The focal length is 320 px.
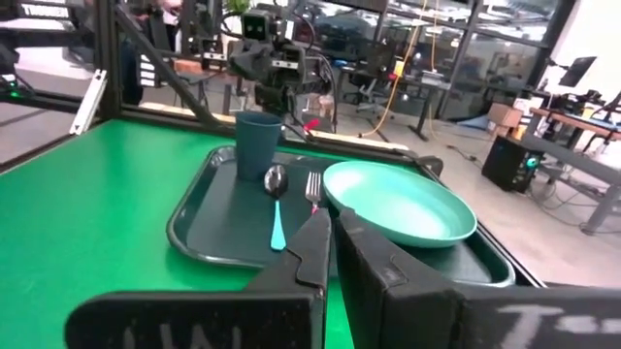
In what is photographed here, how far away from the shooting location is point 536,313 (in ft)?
0.116

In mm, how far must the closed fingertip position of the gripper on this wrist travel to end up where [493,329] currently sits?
74

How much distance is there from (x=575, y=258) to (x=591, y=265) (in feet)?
0.264

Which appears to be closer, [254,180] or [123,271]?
[123,271]

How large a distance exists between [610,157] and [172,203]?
3.231m

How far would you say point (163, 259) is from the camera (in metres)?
0.349

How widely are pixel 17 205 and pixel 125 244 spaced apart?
0.161 meters

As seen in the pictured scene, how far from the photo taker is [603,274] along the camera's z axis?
1.862 meters

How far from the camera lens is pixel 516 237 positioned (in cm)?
206.6

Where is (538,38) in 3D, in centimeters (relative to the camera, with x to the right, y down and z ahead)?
(284.9, -168.4, 386.6)

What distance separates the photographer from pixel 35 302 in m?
0.282

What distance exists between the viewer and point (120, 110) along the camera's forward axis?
0.692 m

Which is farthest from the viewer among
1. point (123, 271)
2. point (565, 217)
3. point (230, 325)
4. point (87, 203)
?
point (565, 217)

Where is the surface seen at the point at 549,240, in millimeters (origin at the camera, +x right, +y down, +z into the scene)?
(1646, 460, 2126)

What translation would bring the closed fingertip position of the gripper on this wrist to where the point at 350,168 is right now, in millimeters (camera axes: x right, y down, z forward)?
(62, -28, 440)

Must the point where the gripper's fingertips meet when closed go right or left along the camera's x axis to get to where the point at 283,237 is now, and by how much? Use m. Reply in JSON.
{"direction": "left", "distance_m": 0.043}

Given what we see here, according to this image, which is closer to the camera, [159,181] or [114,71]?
[159,181]

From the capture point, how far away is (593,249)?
6.982 ft

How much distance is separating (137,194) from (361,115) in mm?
3698

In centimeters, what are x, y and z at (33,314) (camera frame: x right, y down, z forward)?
(-24.1, 12.3, 27.2)

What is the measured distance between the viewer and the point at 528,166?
2827mm

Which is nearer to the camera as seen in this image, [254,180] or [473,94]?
[254,180]

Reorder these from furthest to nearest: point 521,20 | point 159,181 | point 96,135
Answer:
1. point 521,20
2. point 96,135
3. point 159,181

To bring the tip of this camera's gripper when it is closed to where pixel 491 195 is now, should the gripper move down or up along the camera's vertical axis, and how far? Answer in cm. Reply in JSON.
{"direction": "down", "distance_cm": 16.6}

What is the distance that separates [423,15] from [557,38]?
5.888 feet

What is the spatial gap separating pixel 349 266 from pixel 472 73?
15.411 ft

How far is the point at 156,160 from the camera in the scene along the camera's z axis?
0.557 m
